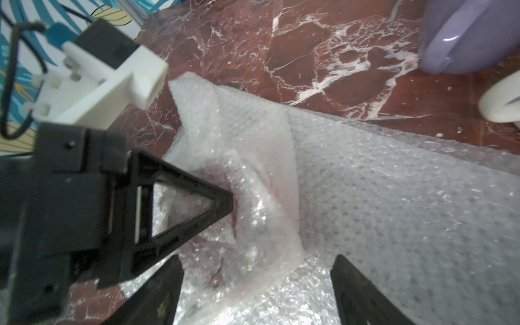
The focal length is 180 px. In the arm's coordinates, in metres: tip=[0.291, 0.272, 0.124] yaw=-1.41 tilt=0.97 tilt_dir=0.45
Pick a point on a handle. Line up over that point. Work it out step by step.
Handle: pixel (436, 60)
Spot straight below the gripper: (296, 259)
Gap right in the image ≈ 0.138 m
Gap up in the image ≈ 0.141 m
Image right, in the arm's axes = (cos(yaw), sin(yaw)) = (cos(-1.41), sin(-1.41)) = (0.160, -0.987)
Image up, in the arm's axes = (-sin(yaw), cos(yaw)) = (0.987, 0.160)
Move = gap right · image right + gap up · image up = 0.138 · (0.160, -0.987) + 0.141 · (0.987, 0.160) = (0.161, -0.114) m
Target = tip + move = (0.291, 0.272) + (0.161, -0.114) = (0.452, 0.158) m
Distance to move = √(0.161² + (-0.114)²) = 0.197 m
Lined up already (within 0.02 m)? 0.197 ≥ 0.02, so no
